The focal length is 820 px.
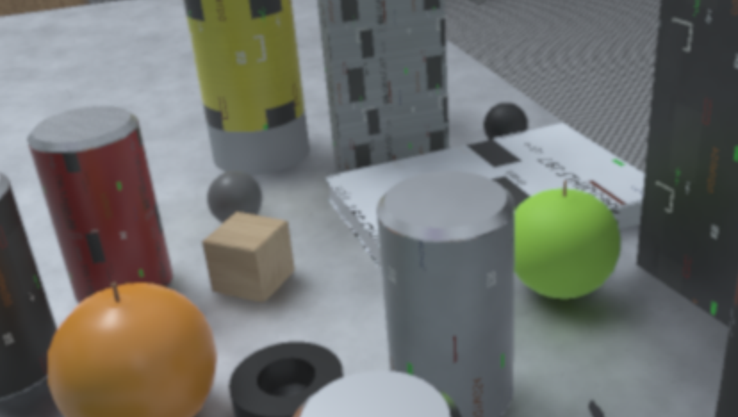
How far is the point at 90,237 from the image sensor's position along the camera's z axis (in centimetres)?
51.4

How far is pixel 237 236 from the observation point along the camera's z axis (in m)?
0.539

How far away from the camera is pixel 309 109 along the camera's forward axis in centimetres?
84.4

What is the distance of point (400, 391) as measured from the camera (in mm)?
254

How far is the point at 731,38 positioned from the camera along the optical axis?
1.382ft

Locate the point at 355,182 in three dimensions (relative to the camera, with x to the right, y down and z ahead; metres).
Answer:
(-0.010, -0.020, 0.643)

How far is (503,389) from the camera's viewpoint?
41.8 cm

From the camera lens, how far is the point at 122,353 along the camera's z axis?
1.293 ft

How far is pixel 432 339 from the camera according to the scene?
391mm

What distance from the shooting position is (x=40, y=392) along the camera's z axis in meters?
0.479

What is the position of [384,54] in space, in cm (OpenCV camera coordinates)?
(1.2, -11.9, 63.8)
